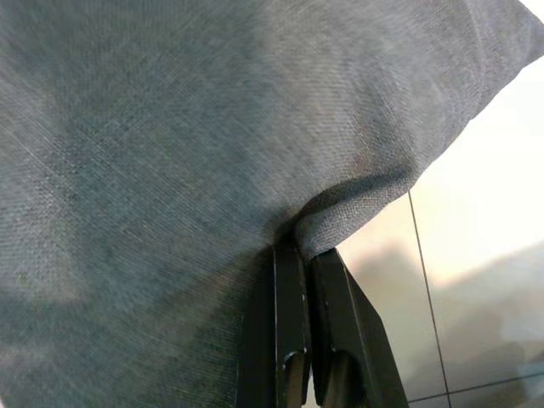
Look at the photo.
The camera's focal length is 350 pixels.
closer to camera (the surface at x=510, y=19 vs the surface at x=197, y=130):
The surface at x=197, y=130.
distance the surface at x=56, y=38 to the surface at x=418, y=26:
0.095 m.
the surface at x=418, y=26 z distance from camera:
0.097 m.
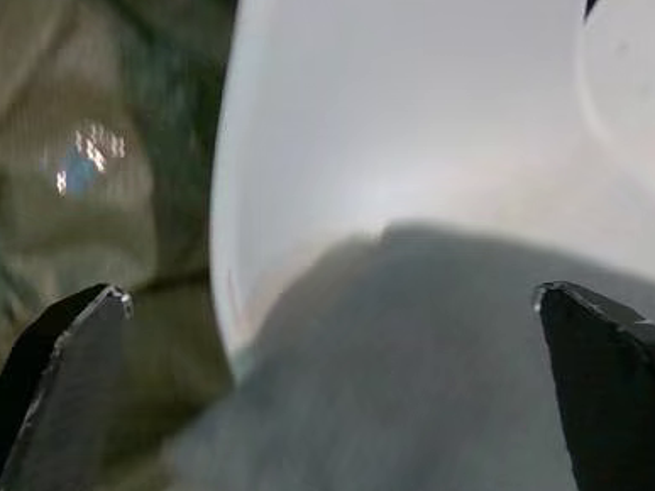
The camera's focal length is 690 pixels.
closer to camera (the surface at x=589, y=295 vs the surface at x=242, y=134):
The surface at x=589, y=295.
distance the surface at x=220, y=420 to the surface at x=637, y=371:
0.282 m.
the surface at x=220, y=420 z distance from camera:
0.345 m.
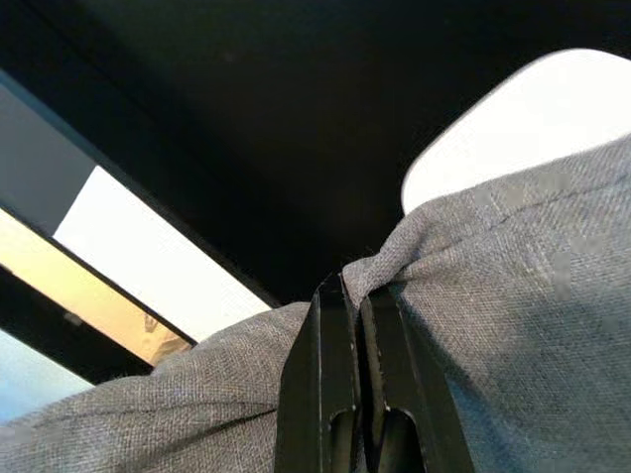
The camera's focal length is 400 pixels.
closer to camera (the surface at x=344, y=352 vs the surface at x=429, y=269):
The surface at x=344, y=352.
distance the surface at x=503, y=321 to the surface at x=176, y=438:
0.080 m.
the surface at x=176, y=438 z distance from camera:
0.092 m.
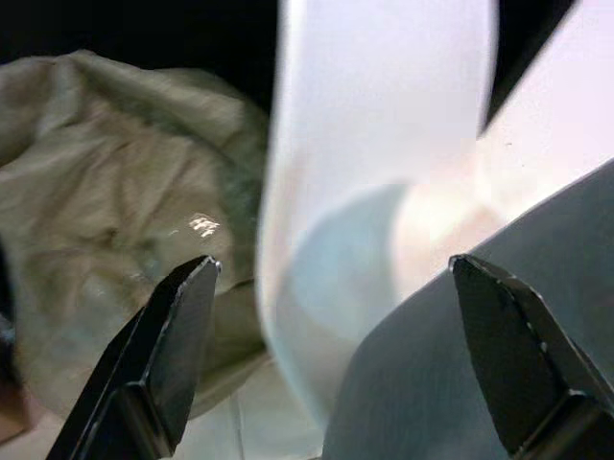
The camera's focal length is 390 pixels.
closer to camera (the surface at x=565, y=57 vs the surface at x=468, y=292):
The surface at x=468, y=292.
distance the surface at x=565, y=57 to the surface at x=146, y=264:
0.658 m.
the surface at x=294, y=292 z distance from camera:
0.436 m.
